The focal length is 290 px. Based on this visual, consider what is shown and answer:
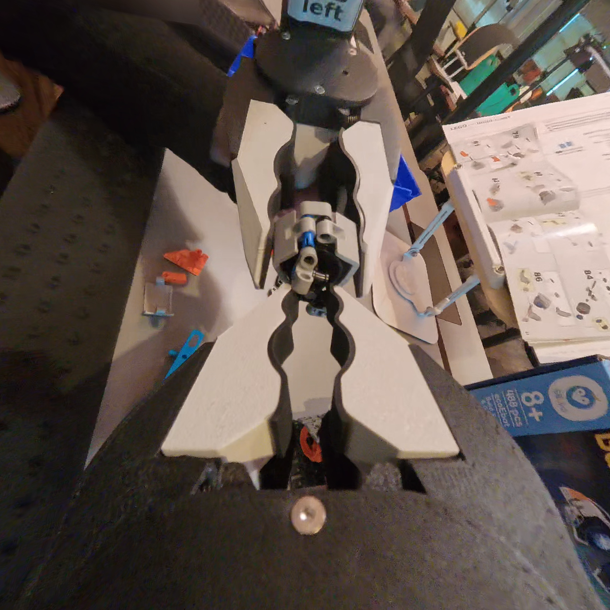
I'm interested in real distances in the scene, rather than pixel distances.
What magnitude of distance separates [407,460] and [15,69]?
859mm

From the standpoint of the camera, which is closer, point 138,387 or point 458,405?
point 458,405

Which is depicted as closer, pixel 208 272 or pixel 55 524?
pixel 55 524

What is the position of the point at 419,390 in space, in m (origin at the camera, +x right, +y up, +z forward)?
(0.031, -0.023, 0.076)

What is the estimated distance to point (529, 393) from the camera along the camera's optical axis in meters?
0.316

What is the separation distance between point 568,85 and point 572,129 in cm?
268.1

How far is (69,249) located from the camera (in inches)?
9.83

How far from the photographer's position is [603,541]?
0.799 ft

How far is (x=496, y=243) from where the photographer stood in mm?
376

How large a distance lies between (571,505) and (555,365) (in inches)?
5.19

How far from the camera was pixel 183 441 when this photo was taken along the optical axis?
6.5 centimetres

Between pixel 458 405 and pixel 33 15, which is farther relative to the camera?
pixel 33 15

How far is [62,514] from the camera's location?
0.605ft

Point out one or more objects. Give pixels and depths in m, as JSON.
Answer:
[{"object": "small grey link", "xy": [305, 268], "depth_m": 0.123}]

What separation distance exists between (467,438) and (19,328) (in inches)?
10.92

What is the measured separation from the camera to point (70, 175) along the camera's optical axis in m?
0.277

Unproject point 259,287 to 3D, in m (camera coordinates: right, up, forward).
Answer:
(-0.021, 0.008, 0.138)

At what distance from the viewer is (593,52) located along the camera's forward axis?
5.256 ft
